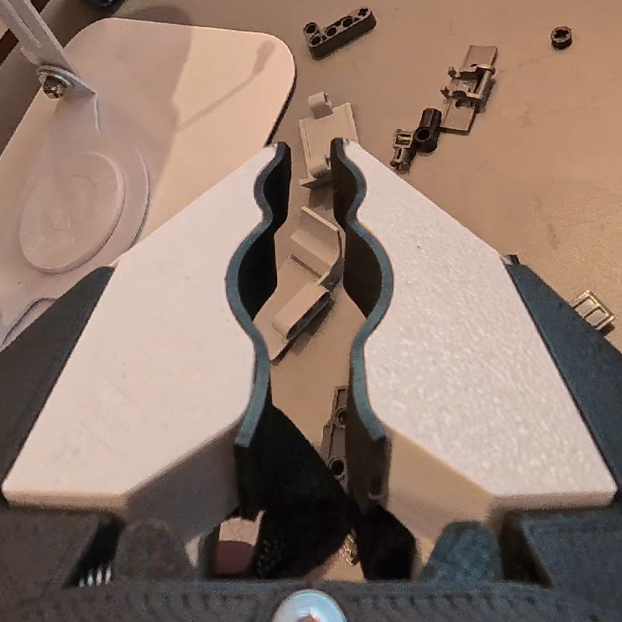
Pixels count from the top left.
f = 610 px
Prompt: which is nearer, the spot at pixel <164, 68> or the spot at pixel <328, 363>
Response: spot at pixel <328, 363>

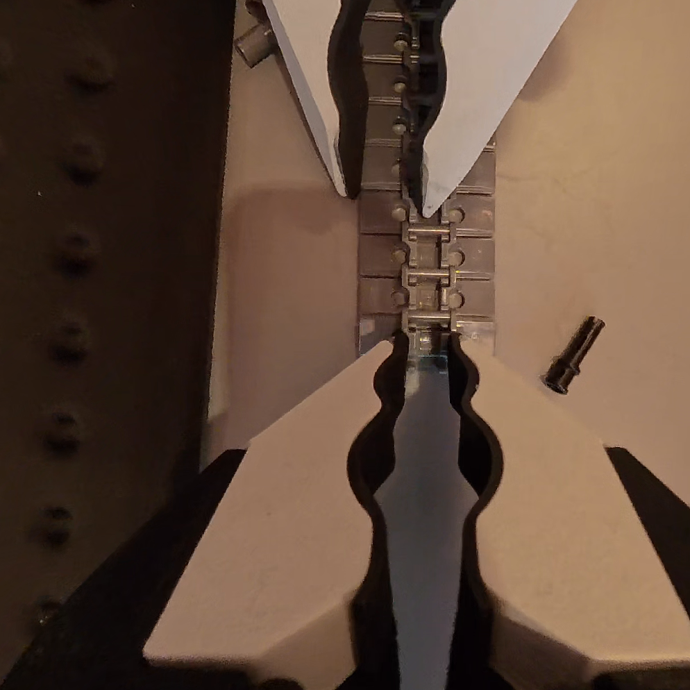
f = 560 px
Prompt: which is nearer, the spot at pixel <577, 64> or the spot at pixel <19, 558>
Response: spot at pixel <19, 558>

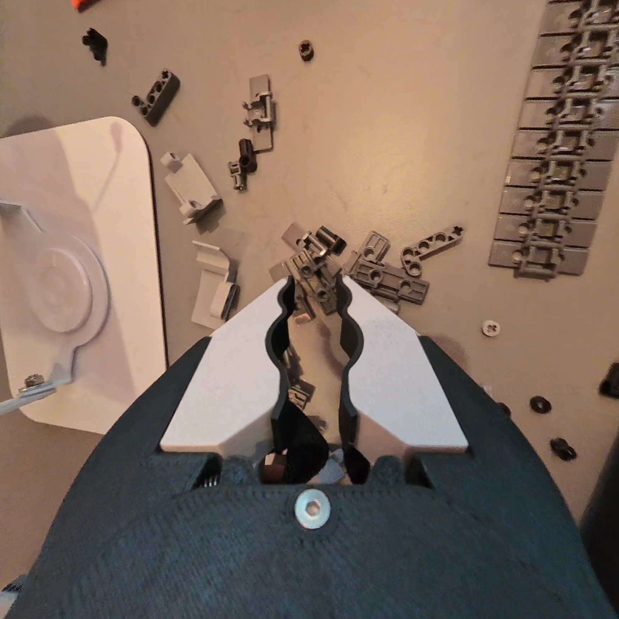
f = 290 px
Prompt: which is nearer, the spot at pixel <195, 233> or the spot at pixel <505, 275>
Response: spot at pixel <505, 275>

